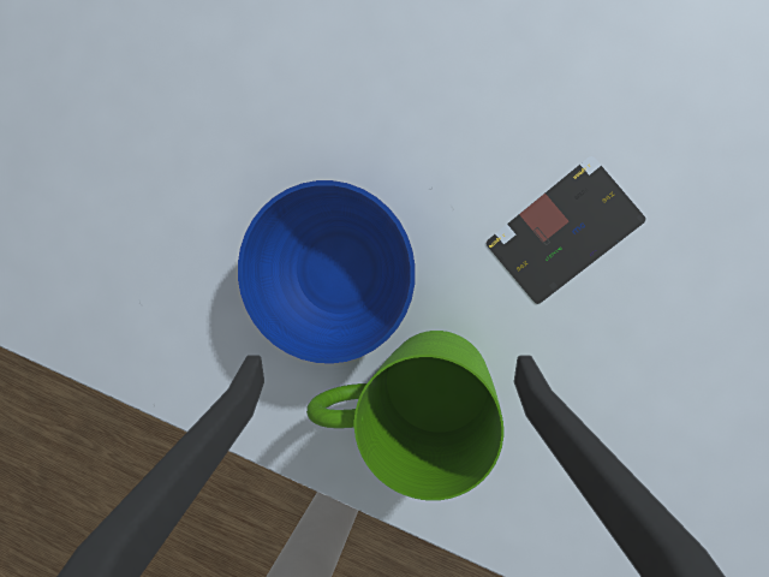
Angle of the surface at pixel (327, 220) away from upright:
51°
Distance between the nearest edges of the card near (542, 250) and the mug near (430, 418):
4.8 cm
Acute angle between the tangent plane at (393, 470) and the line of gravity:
1°
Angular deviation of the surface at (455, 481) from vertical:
1°
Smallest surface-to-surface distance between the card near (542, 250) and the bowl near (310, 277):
5.5 cm
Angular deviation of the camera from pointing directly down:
10°
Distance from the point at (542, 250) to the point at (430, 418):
13.4 cm
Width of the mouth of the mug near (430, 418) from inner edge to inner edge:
7.4 cm
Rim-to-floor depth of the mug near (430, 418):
8.8 cm
